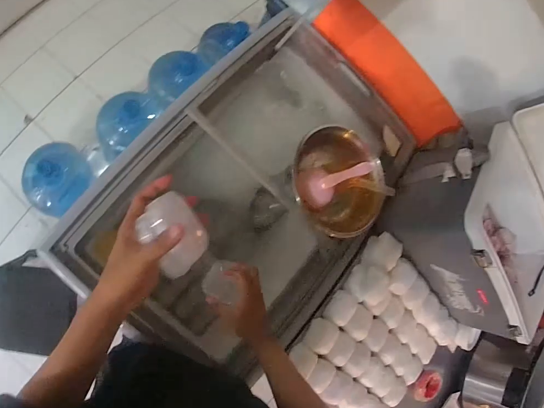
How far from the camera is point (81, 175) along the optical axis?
1.18m

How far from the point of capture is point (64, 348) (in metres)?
0.31

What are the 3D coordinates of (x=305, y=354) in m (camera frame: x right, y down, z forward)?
(0.088, 0.350, 0.737)

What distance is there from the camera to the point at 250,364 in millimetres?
733

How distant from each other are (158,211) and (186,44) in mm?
1563

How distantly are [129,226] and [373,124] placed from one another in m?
0.80

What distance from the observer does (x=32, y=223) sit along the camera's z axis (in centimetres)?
116.3

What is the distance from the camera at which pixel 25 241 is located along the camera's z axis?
1148mm

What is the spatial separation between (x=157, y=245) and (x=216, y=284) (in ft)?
1.13

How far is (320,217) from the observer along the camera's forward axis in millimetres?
817

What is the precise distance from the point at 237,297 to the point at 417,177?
0.55m

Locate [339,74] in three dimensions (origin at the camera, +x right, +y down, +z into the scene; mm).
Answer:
(207, -371, 919)

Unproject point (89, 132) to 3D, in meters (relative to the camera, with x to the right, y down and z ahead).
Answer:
(-0.817, -0.333, 1.349)

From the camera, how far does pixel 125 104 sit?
3.336ft

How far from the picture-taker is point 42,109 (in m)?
1.27

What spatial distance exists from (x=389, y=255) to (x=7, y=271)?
1.10 metres

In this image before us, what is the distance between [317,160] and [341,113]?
11.61 inches

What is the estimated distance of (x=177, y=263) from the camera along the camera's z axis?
13.88 inches
